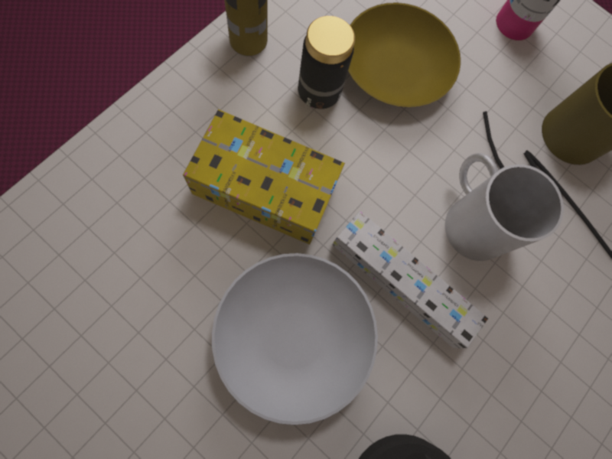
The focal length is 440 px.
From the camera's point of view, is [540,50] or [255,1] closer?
[255,1]

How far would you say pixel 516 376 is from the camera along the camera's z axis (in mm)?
533

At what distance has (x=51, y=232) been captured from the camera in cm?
52.8

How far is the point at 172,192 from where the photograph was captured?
21.79 inches

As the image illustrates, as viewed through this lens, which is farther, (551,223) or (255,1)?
(255,1)

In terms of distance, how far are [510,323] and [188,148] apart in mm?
464

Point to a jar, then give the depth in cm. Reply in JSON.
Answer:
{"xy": [325, 61], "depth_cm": 50.0}

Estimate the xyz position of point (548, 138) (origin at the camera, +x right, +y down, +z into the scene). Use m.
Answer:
(0.336, -0.126, 0.609)

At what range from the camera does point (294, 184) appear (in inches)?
19.67

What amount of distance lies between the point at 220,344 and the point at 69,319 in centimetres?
18.0

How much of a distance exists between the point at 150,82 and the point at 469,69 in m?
0.450

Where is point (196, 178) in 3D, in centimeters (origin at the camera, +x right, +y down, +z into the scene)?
(-12.2, -5.7, 49.1)

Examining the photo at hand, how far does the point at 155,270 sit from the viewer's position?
527 mm

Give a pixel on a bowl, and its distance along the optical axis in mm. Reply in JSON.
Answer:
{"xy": [404, 54], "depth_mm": 631}

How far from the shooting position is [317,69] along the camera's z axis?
51.5 centimetres

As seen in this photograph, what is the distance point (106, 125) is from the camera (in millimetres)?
568

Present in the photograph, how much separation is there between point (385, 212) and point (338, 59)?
0.197 meters

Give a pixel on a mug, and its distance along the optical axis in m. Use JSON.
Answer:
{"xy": [511, 205], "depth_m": 0.556}

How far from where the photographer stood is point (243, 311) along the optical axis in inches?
20.11

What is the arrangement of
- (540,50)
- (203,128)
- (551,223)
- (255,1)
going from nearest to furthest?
(551,223) → (255,1) → (203,128) → (540,50)
